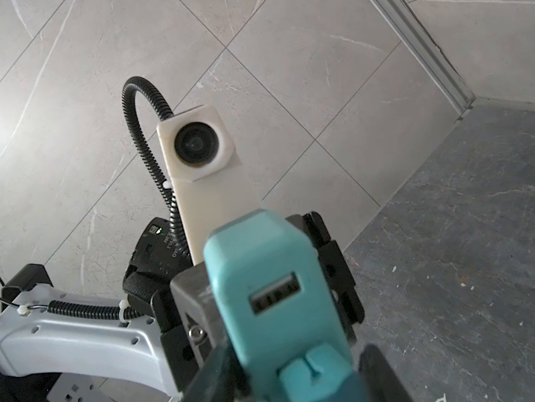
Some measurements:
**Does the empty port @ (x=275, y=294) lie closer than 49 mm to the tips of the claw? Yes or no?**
Yes.

